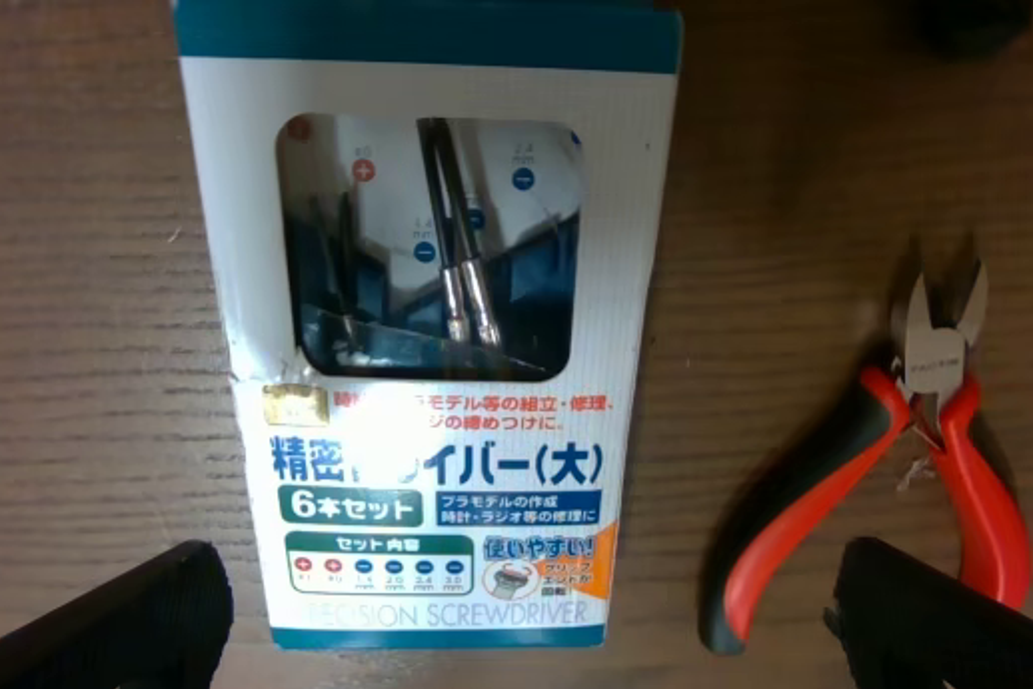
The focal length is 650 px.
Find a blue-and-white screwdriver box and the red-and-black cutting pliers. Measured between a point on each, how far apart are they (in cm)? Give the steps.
Blue-and-white screwdriver box: pixel (434, 480), depth ≈ 12.6 cm
Red-and-black cutting pliers: pixel (794, 496), depth ≈ 14.8 cm
Difference across the image ≈ 8.0 cm
Depth difference = 14.8 - 12.6 = 2.2 cm
Total distance = √(difference across the image² + depth difference²) = √(8.0² + 2.2²) = 8.3 cm
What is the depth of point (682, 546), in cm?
16.5
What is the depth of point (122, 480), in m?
0.150
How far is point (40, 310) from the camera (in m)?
0.133
